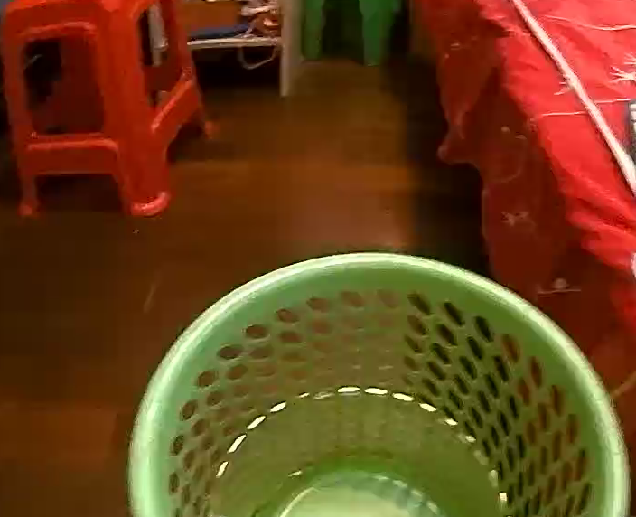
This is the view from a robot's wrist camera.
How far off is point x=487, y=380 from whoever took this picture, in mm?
About 379 mm.

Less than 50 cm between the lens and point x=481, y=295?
yes

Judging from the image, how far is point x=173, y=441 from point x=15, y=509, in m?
I get 0.538 m.

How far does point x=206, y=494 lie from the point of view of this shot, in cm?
Estimated at 34.2 cm.

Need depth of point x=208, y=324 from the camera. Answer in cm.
It's roughly 32.9 cm from the lens.

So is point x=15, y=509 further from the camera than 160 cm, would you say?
no

